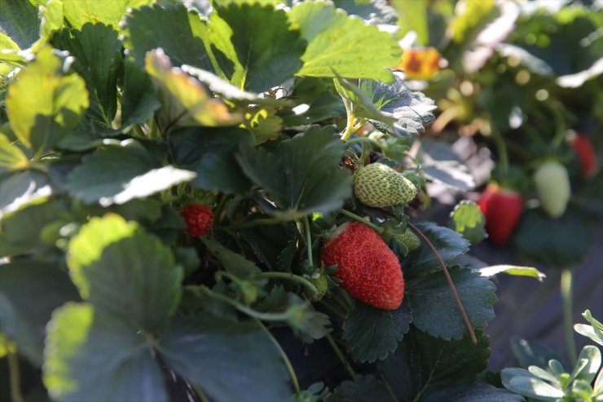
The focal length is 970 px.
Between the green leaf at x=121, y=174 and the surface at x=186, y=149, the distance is 4 cm.
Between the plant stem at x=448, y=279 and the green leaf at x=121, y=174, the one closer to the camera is the green leaf.
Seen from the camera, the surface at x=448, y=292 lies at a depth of 49 cm.
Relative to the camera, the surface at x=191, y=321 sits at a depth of 41 cm.
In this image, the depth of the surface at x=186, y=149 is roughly 44 cm.
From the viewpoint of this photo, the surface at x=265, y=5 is 44 cm away.
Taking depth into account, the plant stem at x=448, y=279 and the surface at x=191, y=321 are 14 cm apart.
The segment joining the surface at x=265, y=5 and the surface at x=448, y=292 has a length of 17 cm.
